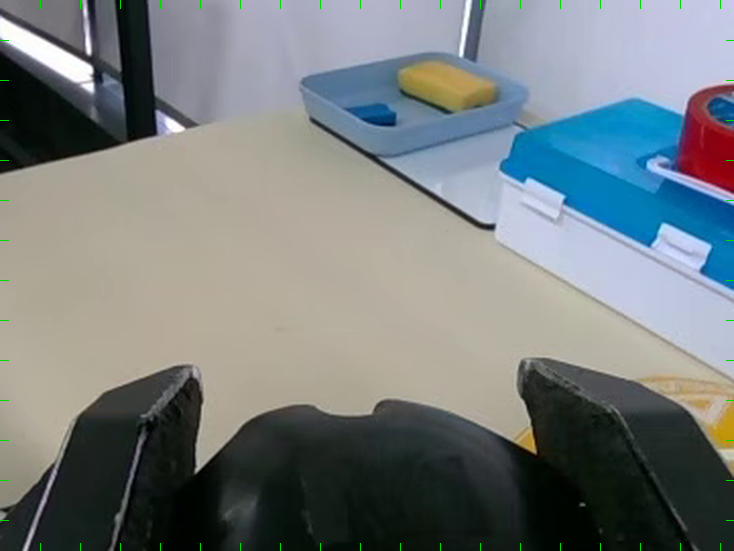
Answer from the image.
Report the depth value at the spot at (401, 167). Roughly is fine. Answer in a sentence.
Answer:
The distance between the lens and the spot at (401, 167) is 84 cm.
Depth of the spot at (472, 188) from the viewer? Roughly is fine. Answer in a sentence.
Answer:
From where the picture was taken, the spot at (472, 188) is about 82 cm away.
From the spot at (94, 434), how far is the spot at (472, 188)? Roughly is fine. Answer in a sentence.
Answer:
The real-world distance between the spot at (94, 434) and the spot at (472, 188) is approximately 77 cm.
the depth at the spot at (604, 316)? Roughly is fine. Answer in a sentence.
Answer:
From the viewpoint of this photo, the spot at (604, 316) is 66 cm away.
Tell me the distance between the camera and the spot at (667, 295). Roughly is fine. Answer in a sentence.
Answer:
Measured from the camera, the spot at (667, 295) is 62 cm away.
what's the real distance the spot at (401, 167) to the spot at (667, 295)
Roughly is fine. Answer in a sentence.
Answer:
The straight-line distance between the spot at (401, 167) and the spot at (667, 295) is 32 cm.
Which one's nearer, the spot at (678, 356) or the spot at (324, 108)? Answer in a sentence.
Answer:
The nearer to the camera, of the spot at (678, 356) and the spot at (324, 108), is the spot at (678, 356).
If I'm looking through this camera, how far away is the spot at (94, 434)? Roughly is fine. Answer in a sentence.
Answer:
The spot at (94, 434) is at a depth of 7 cm.
